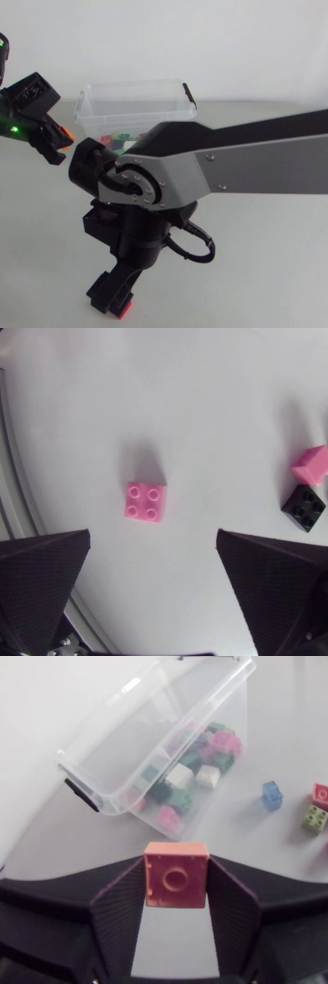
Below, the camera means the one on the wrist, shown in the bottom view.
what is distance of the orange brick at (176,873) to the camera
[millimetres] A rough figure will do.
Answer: I'd estimate 97 millimeters.
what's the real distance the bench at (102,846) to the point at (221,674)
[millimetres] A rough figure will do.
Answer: About 371 millimeters, straight-line.
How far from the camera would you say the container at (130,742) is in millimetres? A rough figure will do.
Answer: Estimated at 341 millimeters.
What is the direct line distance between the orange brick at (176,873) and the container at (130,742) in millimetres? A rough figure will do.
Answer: roughly 298 millimeters
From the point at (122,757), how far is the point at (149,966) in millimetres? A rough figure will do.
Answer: 345 millimeters or so.
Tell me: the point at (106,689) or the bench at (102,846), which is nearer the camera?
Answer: I'd say the bench at (102,846).
